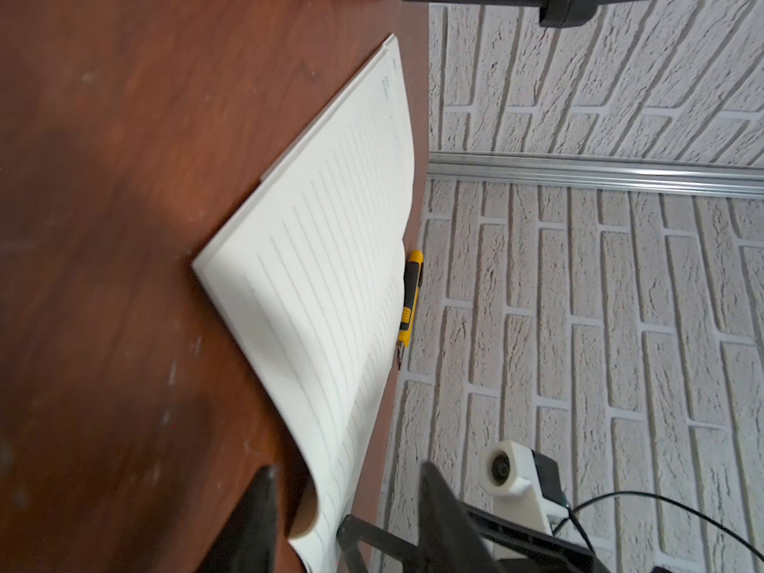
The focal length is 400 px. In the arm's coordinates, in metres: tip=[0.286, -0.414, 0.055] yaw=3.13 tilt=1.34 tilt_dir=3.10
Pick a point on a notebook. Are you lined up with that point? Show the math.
Notebook: pixel (301, 263)
Where the gripper would land if lowered straight down: (215, 444)
Error right in the image ~ 0.053 m
Error up in the image ~ 0.022 m
Image right, in the arm's axes = (cos(yaw), sin(yaw)) = (cos(3.13), sin(3.13)) = (-1.000, 0.012)
Image up, in the arm's axes = (-sin(yaw), cos(yaw)) = (-0.012, -1.000)
Move = error right * image right + error up * image up = 0.053 * (-1.000, 0.012) + 0.022 * (-0.012, -1.000) = (-0.053, -0.021) m
New position = tip + move = (0.286, -0.414) + (-0.053, -0.021) = (0.233, -0.435) m
Length of the move = sqrt((-0.053)**2 + (-0.021)**2) = 0.057 m
Lined up (within 0.02 m)? 0.057 >= 0.02, so no
